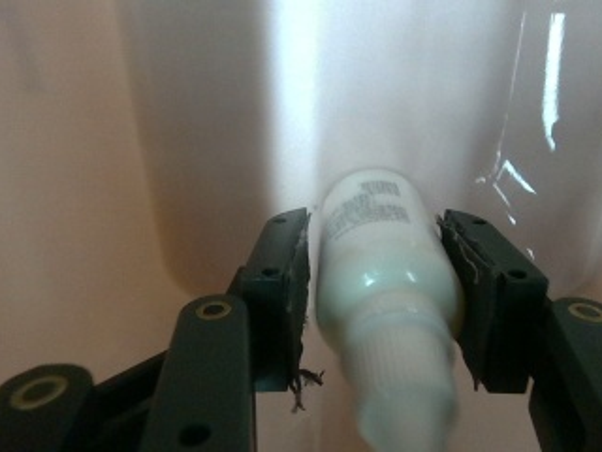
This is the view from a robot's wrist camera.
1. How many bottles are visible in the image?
There is one bottle visible in the image.
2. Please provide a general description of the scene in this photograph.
A dark robotic gripper is positioned with its jaws on either side of a small white bottle that has printed text on it. The bottle is set against a smooth, pale, glossy surface with bright reflections. Frayed dark material is visible along the edges of the gripper's jaws.
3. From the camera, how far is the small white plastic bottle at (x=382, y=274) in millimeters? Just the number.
72
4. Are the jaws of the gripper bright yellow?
No, the jaws of the gripper are black or very dark in colour.
